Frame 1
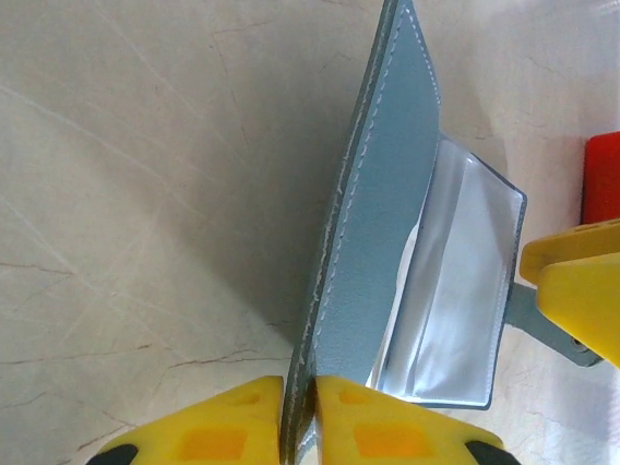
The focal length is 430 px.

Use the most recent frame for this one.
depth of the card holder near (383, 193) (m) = 0.110
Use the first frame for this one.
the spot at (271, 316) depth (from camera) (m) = 0.118
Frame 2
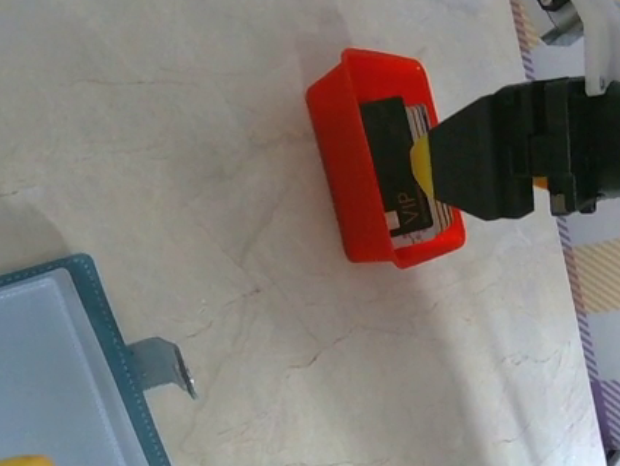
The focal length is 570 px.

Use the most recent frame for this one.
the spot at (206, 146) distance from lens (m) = 0.297
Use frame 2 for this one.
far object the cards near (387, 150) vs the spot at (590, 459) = spot at (590, 459)
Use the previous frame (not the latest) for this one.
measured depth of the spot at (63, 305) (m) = 0.082
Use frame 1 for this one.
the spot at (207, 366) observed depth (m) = 0.106
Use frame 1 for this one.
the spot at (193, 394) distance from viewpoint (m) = 0.103
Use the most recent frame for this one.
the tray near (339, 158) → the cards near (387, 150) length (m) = 0.031
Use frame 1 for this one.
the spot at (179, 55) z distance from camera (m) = 0.095
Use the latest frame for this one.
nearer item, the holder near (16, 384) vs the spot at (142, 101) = holder near (16, 384)
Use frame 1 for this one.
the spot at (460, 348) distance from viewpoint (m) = 0.175
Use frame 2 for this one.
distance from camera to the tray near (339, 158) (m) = 0.349
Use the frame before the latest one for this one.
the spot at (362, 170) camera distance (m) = 0.096
